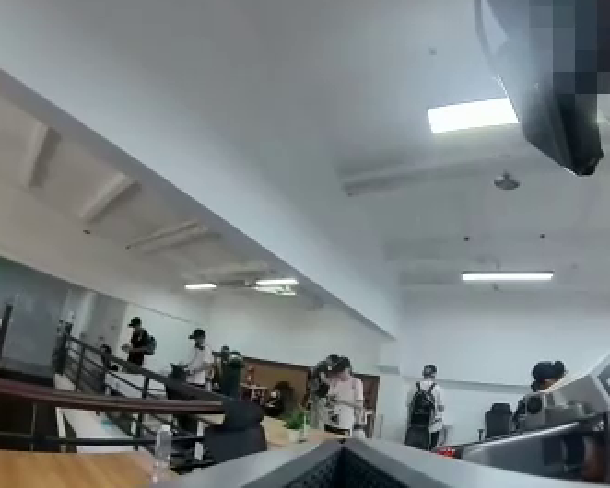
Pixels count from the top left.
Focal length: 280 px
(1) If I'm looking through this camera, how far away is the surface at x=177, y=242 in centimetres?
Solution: about 443 centimetres
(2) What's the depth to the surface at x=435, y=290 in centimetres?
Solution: about 386 centimetres
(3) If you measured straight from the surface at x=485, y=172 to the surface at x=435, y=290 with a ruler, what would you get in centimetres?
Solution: about 225 centimetres
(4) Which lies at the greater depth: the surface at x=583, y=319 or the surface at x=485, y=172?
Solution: the surface at x=583, y=319
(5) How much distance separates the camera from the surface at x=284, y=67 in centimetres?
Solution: about 196 centimetres
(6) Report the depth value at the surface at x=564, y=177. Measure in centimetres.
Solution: about 190 centimetres
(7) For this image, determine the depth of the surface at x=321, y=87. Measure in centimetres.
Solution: about 203 centimetres
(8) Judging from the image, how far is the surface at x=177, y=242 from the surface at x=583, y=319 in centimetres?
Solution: about 620 centimetres
